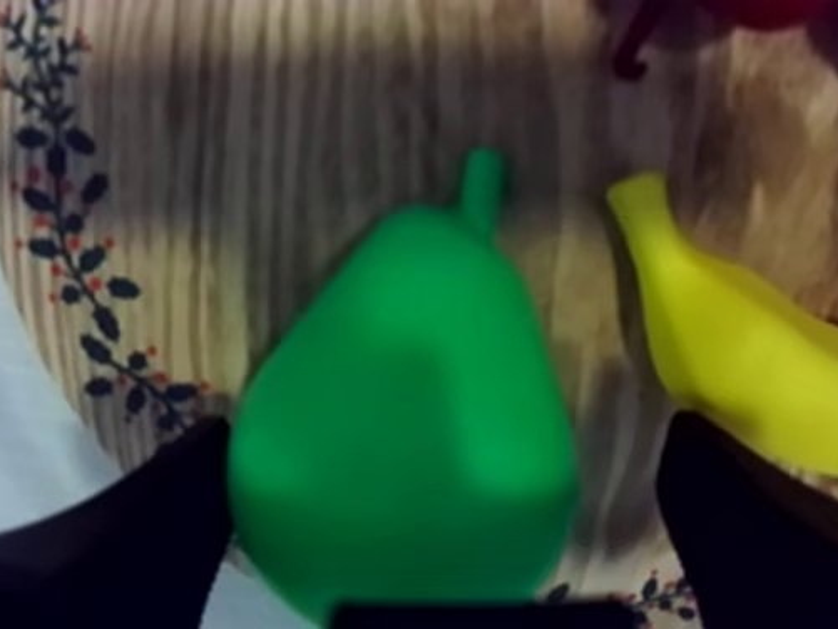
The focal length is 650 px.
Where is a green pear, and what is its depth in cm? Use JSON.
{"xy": [407, 437], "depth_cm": 9.6}
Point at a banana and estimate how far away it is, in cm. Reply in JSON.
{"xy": [817, 377], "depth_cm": 12.5}
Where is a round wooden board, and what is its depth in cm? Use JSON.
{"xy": [214, 183], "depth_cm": 13.0}
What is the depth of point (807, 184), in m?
0.140
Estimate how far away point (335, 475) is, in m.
0.096
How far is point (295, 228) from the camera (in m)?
0.137
